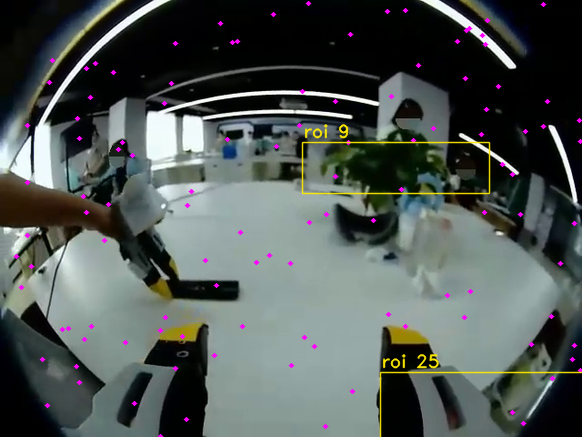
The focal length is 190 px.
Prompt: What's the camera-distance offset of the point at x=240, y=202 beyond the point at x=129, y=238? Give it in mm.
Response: 549 mm more distance.

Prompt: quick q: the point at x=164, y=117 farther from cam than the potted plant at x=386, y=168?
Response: Yes.

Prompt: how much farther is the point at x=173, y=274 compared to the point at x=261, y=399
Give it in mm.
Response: Estimated 145 mm.

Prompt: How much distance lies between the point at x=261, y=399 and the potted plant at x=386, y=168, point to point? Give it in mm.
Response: Best guess: 529 mm.

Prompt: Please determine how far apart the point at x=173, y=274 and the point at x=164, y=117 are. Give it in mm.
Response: The distance is about 5593 mm.

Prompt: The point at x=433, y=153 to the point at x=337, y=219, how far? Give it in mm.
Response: It's about 358 mm.

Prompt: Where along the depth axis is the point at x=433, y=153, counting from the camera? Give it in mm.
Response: 409 mm from the camera.

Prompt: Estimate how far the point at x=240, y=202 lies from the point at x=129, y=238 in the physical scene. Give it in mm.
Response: ~566 mm

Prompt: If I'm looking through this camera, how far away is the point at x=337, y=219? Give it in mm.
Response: Roughly 466 mm.

